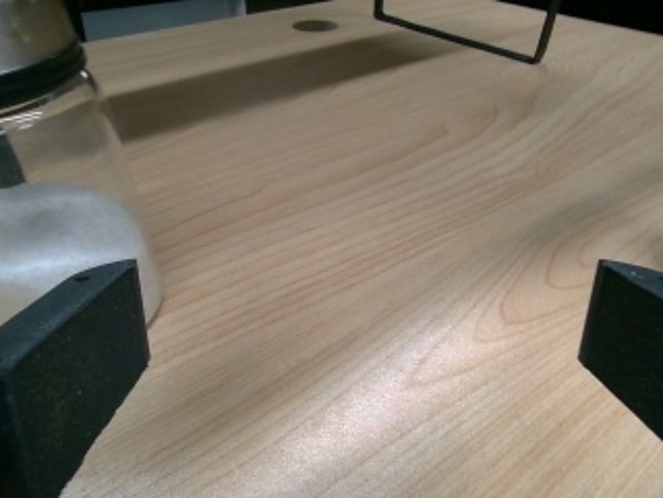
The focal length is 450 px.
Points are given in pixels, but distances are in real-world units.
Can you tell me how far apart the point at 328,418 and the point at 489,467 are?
0.102ft

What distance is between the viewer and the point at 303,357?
0.099 metres

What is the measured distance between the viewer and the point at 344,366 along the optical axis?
0.098m

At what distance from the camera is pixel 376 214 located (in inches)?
5.58

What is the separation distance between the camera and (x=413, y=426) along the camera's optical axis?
0.290ft

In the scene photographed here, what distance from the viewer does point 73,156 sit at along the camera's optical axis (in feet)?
0.244

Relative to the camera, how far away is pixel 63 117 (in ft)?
0.232

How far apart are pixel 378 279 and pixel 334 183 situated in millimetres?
47

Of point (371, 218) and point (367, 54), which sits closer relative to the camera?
point (371, 218)

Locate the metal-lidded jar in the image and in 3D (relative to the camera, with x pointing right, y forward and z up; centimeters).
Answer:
(5, 187), at (-5.2, 6.9, 1.0)

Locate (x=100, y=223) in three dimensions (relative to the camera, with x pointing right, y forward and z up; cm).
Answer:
(-4.3, 8.3, 0.5)

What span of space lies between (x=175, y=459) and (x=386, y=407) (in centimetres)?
4.1

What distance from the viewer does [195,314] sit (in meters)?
0.107

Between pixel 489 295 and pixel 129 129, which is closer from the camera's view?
pixel 489 295

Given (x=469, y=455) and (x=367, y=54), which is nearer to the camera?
(x=469, y=455)

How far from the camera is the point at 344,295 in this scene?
0.114m

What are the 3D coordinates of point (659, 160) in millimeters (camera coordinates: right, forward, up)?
(126, 176, 34)

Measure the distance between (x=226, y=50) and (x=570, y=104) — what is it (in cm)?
18.5
